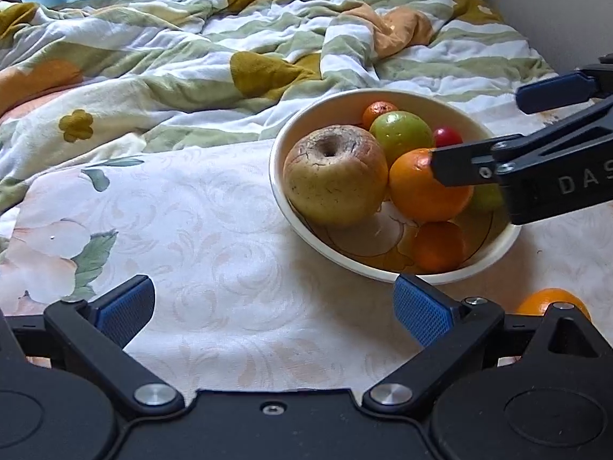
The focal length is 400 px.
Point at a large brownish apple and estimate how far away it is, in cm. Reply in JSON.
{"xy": [334, 170], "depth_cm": 23.8}
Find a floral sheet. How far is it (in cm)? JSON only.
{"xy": [24, 90], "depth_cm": 69.0}
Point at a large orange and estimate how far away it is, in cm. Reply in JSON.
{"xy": [418, 194], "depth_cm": 23.3}
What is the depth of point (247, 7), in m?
0.98
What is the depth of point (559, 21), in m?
0.82
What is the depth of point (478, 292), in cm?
24.3
